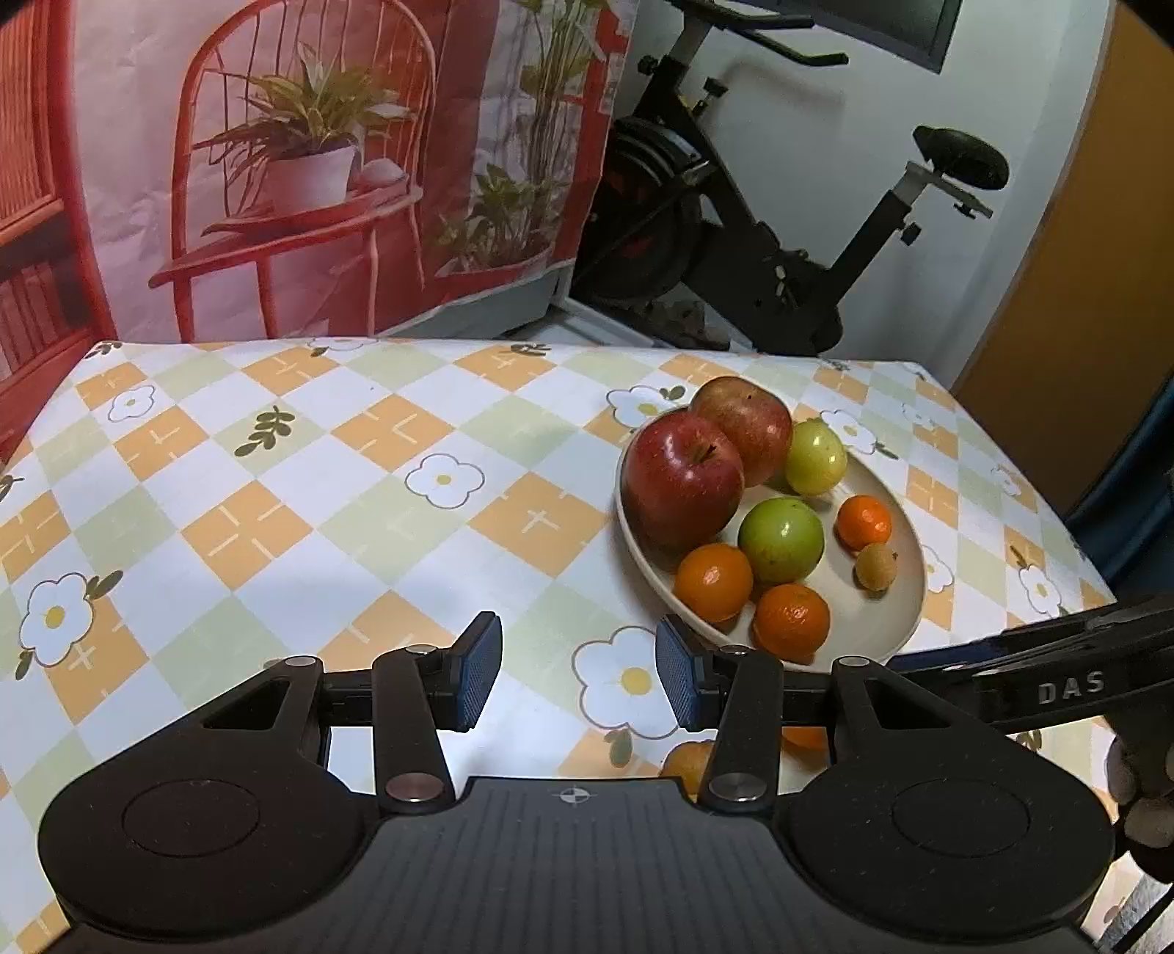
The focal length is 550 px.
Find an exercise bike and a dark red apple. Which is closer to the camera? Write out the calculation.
Exercise bike: at (650, 240), depth ≈ 122.2 cm
Dark red apple: at (682, 485), depth ≈ 25.3 cm
Compare the depths: 25.3 < 122.2
Closer: dark red apple
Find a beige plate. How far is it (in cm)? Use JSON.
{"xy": [874, 627], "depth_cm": 26.7}
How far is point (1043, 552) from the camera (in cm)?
35.9
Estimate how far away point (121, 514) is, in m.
0.232
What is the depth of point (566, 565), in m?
0.275
